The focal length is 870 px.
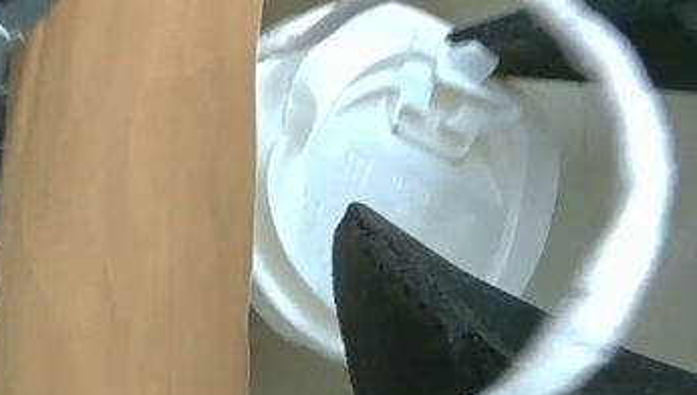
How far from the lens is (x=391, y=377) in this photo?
114mm

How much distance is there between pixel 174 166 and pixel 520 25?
3.23 inches

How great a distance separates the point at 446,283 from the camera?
108 millimetres

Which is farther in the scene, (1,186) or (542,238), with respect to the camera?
(1,186)

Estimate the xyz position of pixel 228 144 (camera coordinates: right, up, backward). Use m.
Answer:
(-0.023, 0.010, -0.169)

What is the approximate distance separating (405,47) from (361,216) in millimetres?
79

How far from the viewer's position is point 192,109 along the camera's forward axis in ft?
0.599

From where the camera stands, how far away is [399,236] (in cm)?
12.6

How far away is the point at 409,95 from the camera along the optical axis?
0.207m

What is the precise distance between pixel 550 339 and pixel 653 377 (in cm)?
1.1

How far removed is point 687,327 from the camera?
23.9cm

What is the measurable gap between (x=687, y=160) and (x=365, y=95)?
3.29 inches

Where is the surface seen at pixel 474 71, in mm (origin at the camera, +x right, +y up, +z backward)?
(28, 30, -212)

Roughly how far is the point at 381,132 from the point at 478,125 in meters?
0.025

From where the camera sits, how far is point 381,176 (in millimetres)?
207

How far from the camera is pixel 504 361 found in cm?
8.5

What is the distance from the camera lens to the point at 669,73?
0.208 metres

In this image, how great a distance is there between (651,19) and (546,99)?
0.046m

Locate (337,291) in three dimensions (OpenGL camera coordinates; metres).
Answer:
(-0.002, -0.015, -0.146)
